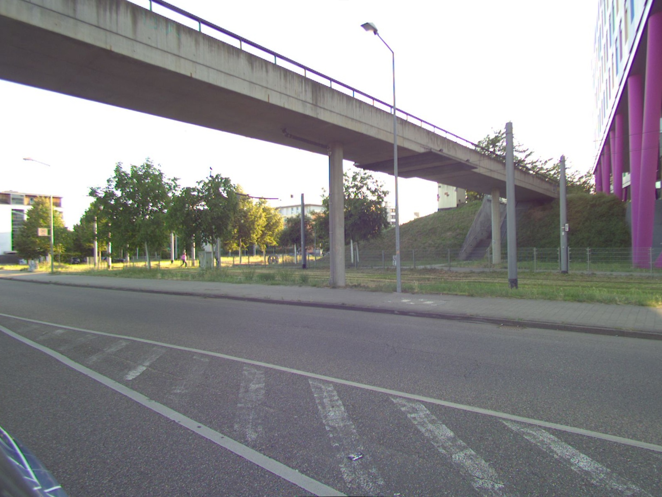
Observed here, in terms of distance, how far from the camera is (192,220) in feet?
76.6

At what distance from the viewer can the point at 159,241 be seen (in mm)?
28141

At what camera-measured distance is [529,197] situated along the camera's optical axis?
36753 millimetres

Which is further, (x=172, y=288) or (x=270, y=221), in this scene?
(x=270, y=221)

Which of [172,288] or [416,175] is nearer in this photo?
[172,288]

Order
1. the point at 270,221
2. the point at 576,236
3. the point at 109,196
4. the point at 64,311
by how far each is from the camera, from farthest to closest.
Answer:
the point at 270,221
the point at 576,236
the point at 109,196
the point at 64,311

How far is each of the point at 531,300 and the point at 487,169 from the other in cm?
1594

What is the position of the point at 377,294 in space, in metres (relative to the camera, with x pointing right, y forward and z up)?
(1.62, 14.22, -1.54)

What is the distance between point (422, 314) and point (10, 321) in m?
9.55

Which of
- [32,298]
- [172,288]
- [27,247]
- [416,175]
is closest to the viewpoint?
[32,298]

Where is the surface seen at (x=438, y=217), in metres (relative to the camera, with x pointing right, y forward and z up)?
(11.79, 44.80, 3.33)

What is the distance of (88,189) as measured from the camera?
27.1 metres

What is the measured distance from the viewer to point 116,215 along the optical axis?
28.4m

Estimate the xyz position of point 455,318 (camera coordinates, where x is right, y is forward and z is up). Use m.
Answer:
(2.94, 9.60, -1.60)

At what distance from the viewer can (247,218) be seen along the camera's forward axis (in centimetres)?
5403

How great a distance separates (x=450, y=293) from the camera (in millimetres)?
13290

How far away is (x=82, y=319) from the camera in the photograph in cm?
999

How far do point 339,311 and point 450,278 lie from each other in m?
13.7

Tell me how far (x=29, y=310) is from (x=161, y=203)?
56.1 ft

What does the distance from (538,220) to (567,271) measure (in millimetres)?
16794

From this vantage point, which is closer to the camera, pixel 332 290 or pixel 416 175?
pixel 332 290

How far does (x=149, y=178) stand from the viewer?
93.5 ft

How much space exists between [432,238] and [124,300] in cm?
3217
